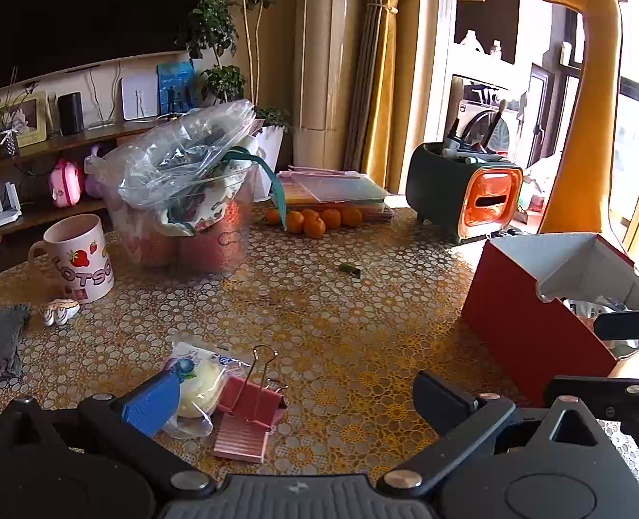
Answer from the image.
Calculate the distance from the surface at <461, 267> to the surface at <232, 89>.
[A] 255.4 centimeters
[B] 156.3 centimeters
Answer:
B
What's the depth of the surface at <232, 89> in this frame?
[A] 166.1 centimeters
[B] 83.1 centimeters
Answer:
A
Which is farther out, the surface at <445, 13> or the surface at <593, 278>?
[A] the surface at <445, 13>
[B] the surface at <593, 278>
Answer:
A
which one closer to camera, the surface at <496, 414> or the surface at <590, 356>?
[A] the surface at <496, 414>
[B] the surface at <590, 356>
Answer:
A
